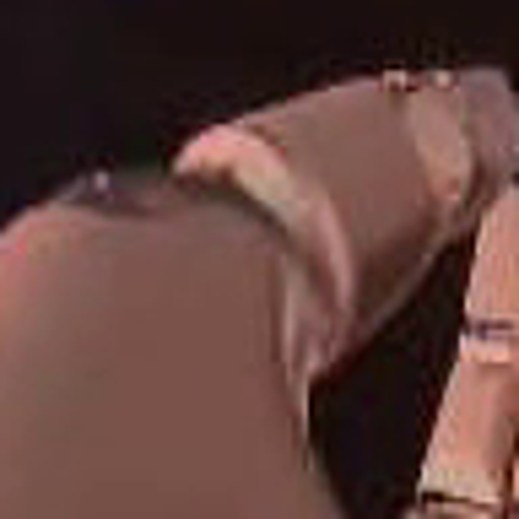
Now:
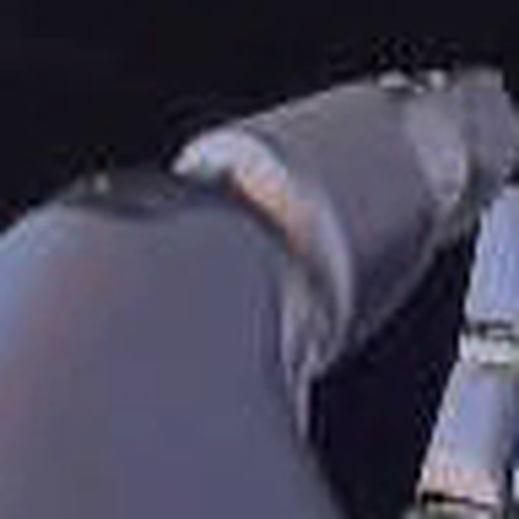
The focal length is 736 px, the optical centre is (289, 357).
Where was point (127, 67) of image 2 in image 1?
[130, 55]
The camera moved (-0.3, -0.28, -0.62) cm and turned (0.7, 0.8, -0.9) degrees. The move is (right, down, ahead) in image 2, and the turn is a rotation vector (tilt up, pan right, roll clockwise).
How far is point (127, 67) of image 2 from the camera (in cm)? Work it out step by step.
Same point in image 1: (130, 55)
Lens distortion: too large to triangulate
Estimated depth ≈ 88.4 cm
